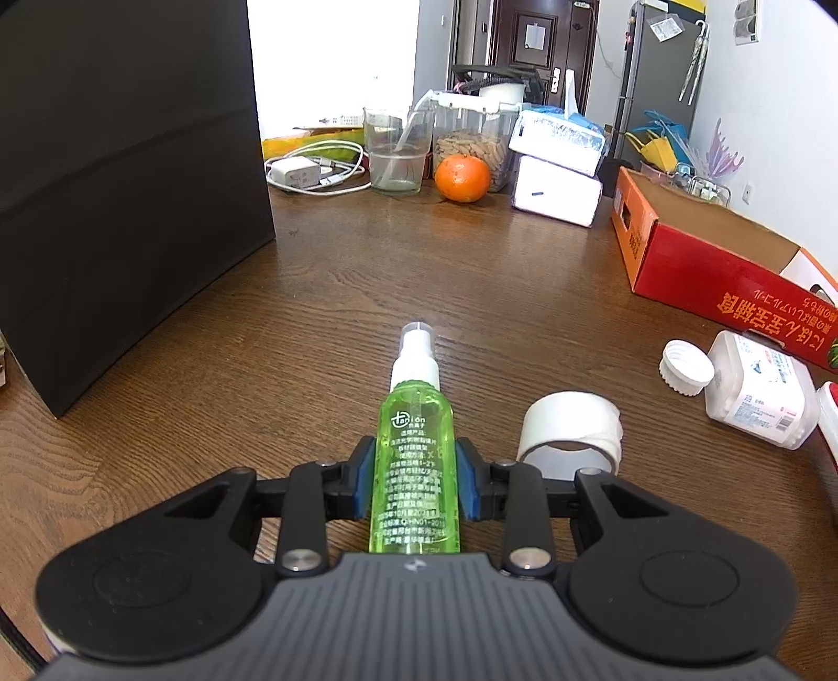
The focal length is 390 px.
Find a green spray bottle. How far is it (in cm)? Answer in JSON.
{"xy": [417, 461], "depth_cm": 11.6}
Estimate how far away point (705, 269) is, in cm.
26.0
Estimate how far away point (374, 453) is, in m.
0.127
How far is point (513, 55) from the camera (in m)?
3.443
